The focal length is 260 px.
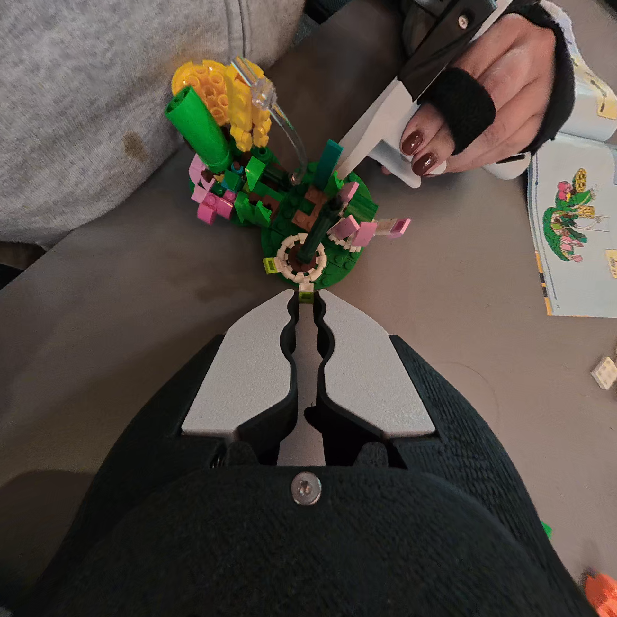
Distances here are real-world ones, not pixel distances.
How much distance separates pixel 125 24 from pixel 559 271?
12.94 inches

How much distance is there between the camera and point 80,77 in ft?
0.30

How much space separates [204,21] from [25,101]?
0.271ft

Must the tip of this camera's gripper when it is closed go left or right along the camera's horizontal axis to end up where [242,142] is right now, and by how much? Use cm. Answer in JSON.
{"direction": "left", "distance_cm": 3.0}

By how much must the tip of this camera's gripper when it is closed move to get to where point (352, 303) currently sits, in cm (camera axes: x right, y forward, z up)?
(3.0, 3.2, -0.5)

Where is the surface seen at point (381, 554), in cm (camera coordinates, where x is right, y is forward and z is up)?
(1.2, 4.2, -4.0)

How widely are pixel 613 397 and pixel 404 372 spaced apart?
0.881 feet

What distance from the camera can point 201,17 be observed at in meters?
0.12

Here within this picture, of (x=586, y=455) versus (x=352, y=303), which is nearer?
(x=352, y=303)

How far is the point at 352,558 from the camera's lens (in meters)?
0.04

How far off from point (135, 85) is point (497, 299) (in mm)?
261

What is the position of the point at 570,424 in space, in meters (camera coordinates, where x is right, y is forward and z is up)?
(0.202, 0.200, -0.089)

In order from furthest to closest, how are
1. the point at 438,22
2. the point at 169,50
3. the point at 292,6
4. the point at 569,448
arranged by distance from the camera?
the point at 569,448
the point at 292,6
the point at 438,22
the point at 169,50

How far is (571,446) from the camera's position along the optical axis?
0.642ft

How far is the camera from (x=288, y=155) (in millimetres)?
188

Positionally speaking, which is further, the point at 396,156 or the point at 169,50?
the point at 396,156

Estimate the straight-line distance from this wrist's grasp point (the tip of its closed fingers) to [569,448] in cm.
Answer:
23.3

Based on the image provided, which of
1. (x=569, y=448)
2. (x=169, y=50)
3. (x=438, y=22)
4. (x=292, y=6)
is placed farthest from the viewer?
(x=569, y=448)

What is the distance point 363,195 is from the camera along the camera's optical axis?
0.521ft

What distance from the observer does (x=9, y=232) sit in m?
0.12

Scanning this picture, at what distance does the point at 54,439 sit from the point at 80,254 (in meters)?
0.09

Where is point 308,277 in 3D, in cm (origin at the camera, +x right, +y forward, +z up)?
(0.0, 14.7, 1.7)

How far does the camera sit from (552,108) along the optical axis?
0.15 meters

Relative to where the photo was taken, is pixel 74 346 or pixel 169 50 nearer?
pixel 169 50

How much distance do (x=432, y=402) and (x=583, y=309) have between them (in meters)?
0.26

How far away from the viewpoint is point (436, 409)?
6.9cm

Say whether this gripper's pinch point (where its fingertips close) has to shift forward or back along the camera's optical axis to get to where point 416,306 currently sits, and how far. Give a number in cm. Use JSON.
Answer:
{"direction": "forward", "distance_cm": 4.4}
